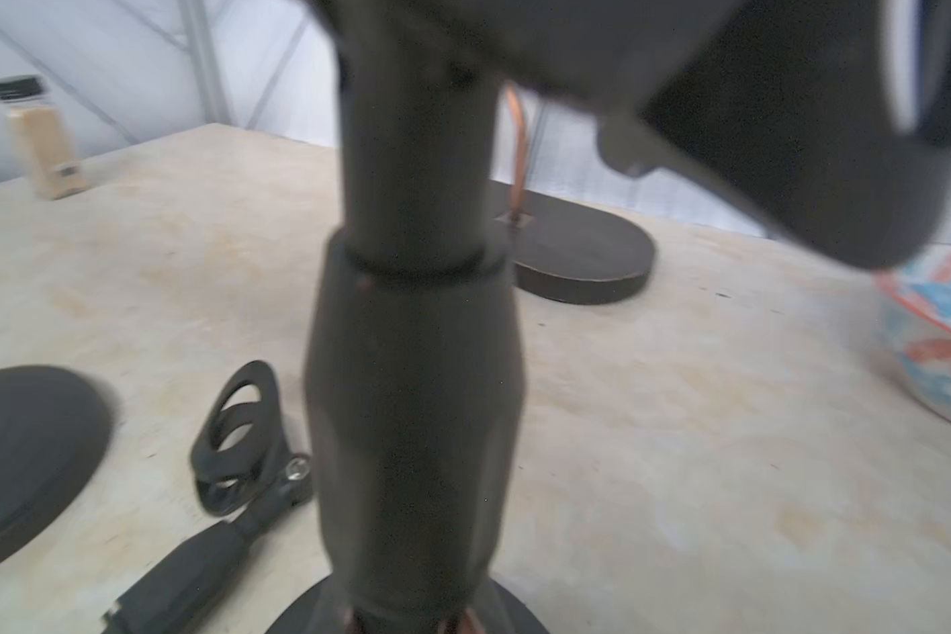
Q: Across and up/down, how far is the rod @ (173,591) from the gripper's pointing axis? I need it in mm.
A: Left 78 mm; down 61 mm.
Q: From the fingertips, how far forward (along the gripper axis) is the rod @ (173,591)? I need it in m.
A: 0.027 m.
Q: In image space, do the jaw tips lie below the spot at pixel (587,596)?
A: No.
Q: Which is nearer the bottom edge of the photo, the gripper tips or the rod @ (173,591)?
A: The rod @ (173,591).
